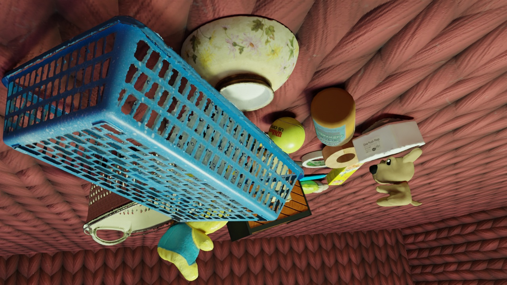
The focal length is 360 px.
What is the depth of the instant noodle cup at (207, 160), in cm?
71.1
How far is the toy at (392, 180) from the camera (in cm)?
75.2
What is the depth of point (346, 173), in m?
0.932
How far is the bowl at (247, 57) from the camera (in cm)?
44.2
